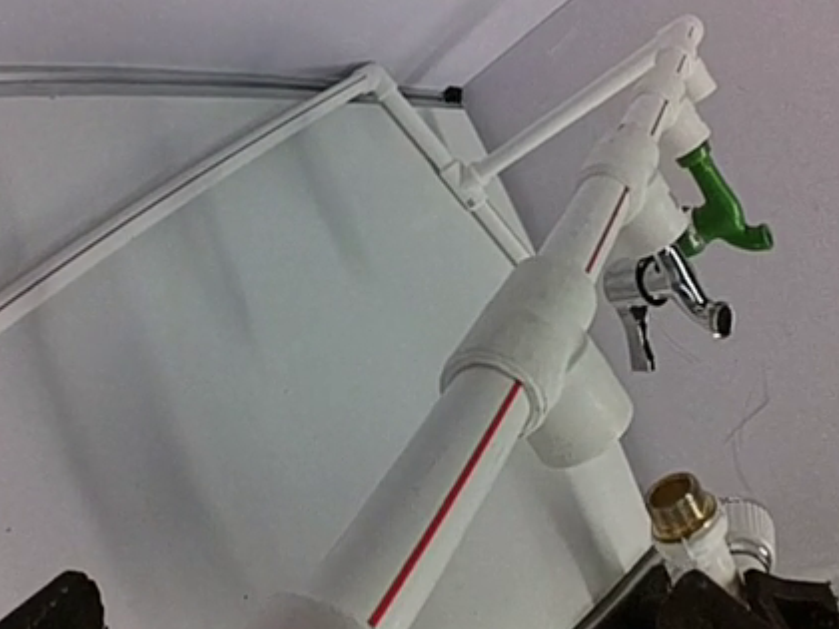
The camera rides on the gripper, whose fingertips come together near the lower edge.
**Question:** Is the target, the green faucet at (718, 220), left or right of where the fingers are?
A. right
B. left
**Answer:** A

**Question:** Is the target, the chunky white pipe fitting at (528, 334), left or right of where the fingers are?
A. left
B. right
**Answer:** B

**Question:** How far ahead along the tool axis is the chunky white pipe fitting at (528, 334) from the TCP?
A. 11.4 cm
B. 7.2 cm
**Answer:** A

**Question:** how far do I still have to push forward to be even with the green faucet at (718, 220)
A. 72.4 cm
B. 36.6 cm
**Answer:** B

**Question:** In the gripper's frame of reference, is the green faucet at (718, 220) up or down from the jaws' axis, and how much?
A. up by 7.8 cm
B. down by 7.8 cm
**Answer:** B

